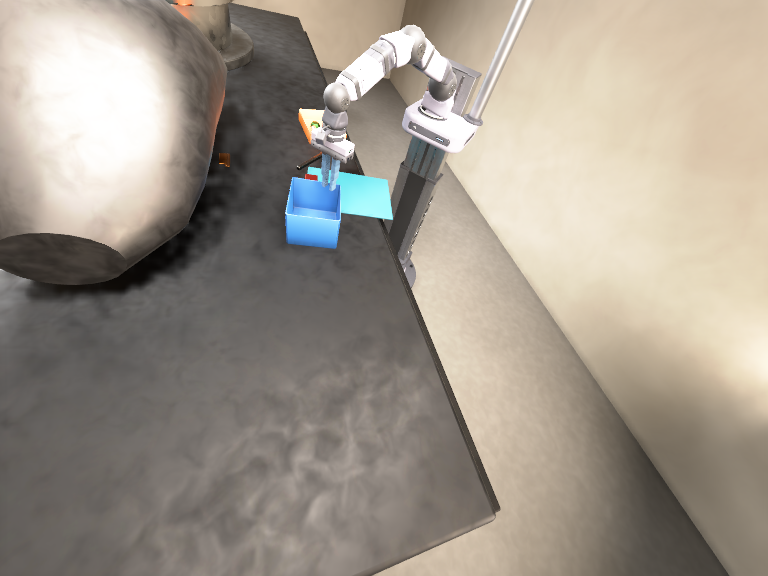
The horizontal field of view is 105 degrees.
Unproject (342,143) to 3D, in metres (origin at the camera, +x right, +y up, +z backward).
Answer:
(-0.124, 0.431, -0.887)

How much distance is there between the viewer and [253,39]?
6.829 feet

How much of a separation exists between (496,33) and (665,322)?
2.530 meters

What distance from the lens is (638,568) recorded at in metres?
1.359

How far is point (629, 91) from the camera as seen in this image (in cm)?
163.1

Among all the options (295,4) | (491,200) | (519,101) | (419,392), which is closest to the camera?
(419,392)

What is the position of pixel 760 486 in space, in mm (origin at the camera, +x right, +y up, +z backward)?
(1657, -873, -1307)

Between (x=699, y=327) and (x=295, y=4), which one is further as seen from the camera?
(x=295, y=4)

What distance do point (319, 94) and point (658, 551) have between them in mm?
2985

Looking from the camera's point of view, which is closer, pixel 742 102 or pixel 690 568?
pixel 742 102

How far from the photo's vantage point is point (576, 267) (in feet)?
6.579

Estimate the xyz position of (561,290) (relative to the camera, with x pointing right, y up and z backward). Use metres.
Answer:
(1.270, -0.018, -2.125)

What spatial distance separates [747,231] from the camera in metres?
1.275

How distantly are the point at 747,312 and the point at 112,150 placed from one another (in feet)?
7.531

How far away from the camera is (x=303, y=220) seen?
36.99 inches

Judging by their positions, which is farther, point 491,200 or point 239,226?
point 491,200

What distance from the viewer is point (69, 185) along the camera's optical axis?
1.974ft

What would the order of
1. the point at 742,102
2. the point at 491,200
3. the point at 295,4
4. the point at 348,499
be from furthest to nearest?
the point at 295,4
the point at 491,200
the point at 742,102
the point at 348,499

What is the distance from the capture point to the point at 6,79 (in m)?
0.548

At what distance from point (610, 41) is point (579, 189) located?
0.802 meters

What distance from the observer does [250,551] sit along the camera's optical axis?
1.794 ft

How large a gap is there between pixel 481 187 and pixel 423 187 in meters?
1.484

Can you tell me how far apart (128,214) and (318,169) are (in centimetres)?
78.9
